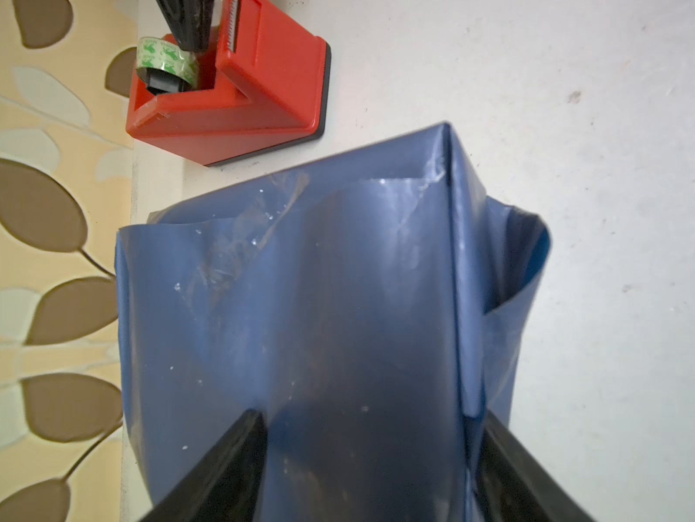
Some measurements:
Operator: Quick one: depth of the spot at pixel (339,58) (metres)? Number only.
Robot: 0.196
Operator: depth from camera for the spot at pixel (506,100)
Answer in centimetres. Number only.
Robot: 12.8
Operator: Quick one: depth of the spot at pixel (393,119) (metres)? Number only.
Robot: 0.165
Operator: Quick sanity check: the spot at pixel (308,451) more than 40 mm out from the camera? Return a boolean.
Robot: true
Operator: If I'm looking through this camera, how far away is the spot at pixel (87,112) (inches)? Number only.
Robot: 16.8
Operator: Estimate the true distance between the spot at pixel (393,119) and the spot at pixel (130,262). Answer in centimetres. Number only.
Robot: 15.3
